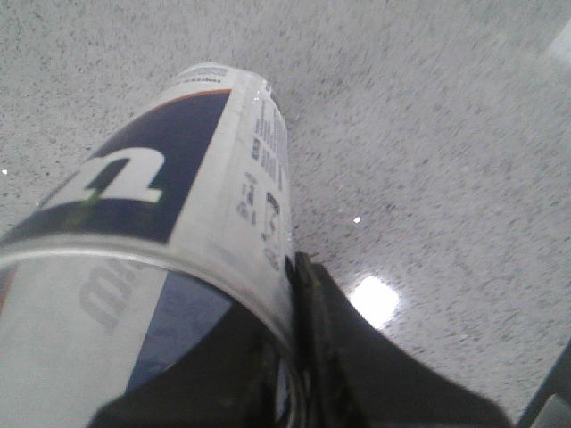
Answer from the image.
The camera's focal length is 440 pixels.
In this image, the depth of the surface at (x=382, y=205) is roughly 308 mm.
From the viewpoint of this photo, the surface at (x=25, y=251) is 76 mm away.
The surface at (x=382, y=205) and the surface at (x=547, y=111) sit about 143 mm from each other.
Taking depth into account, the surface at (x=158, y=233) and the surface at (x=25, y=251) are 22 mm apart.
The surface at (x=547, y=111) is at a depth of 325 mm.
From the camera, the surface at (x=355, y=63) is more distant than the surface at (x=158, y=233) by 248 mm.
